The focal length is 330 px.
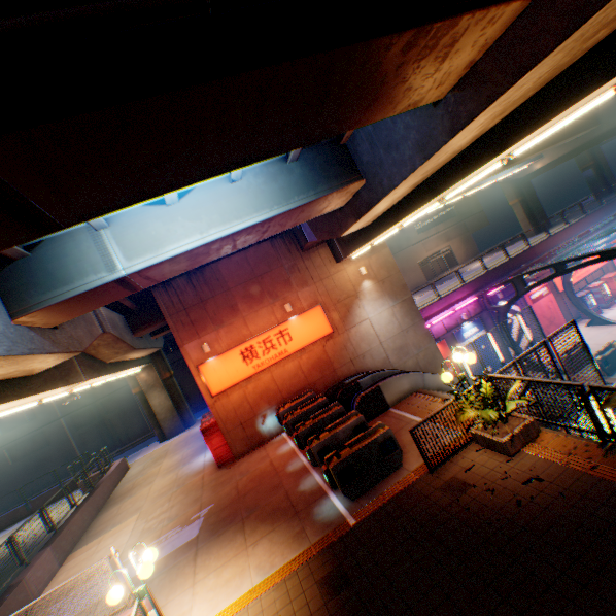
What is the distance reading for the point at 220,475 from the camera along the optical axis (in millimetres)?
14351

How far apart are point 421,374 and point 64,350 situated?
1223cm

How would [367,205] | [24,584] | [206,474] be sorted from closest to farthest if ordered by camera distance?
[367,205] < [24,584] < [206,474]

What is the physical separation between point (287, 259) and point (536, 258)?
2181cm

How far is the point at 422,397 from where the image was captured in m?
12.4

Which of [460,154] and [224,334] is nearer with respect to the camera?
[460,154]

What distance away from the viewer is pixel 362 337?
17.7m

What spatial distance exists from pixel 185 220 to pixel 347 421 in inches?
304

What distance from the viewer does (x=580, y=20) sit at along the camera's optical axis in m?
4.38

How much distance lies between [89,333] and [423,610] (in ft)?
39.2

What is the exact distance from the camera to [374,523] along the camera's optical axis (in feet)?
24.6

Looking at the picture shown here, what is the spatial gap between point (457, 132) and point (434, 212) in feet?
156

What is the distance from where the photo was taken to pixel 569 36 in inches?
179

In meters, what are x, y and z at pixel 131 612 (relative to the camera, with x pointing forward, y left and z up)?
(6.96, 3.74, -6.42)

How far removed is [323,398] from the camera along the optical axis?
14.3m

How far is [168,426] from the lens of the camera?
87.6 feet

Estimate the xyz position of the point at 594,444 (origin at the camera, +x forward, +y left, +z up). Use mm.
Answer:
(6767, -5761, -2734)

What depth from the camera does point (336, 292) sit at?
57.6 feet

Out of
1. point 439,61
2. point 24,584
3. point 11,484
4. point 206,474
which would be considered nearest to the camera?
point 439,61

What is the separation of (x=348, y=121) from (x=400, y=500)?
26.8ft

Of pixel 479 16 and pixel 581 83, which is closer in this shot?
pixel 479 16

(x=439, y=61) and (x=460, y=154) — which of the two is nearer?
(x=439, y=61)

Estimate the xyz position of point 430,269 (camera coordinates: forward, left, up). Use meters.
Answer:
(51.28, -18.84, 6.04)
